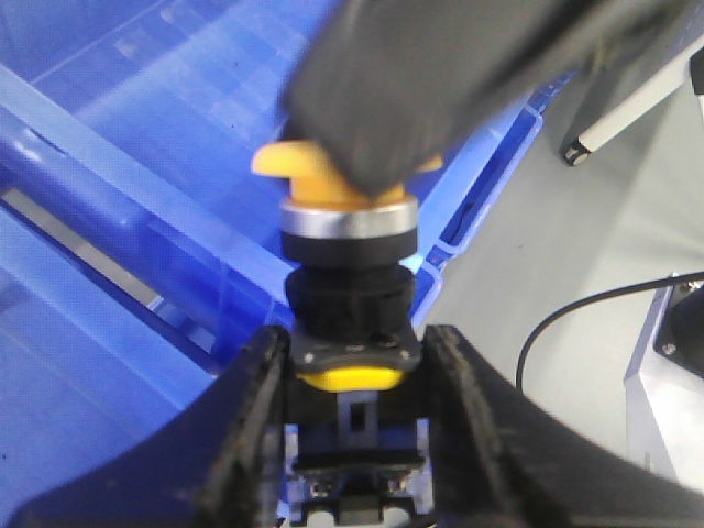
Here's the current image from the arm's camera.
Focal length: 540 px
**Please tell me the depth of the surface at (x=444, y=386) as seen from the camera. Report lengths in millimeters. Leave out the unit.**
103

**how much further back is the surface at (x=263, y=312) compared to the surface at (x=350, y=29)
Report lengths in millimeters. Leave out the unit.**
163

**Based on this photo, what's the distance between the surface at (x=470, y=146) and the surface at (x=556, y=198), in millimeters? Leave out the unit.**
1374

**Does the surface at (x=101, y=501) lie farther from the camera than the surface at (x=556, y=198)? Reply YES or NO.**
NO.

**How far back from the lens is the surface at (x=13, y=132), in millimeters? Leave out the unit.**
248

